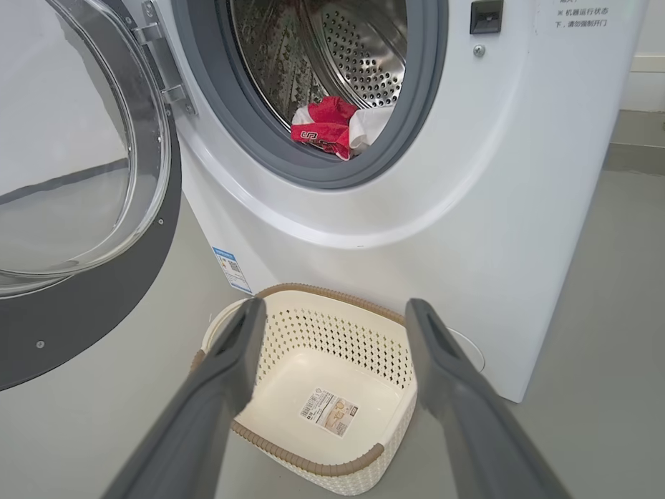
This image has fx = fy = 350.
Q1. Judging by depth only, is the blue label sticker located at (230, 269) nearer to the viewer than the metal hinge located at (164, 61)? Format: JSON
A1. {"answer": false}

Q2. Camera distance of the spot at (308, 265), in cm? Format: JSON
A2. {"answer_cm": 53.7}

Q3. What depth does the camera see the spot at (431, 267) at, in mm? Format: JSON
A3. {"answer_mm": 401}

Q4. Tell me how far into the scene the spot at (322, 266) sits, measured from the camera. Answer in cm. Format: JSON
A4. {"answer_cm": 52.0}

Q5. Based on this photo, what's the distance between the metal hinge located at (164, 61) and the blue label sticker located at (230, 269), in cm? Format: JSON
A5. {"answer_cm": 36.9}

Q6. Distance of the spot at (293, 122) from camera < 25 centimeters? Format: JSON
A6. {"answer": false}

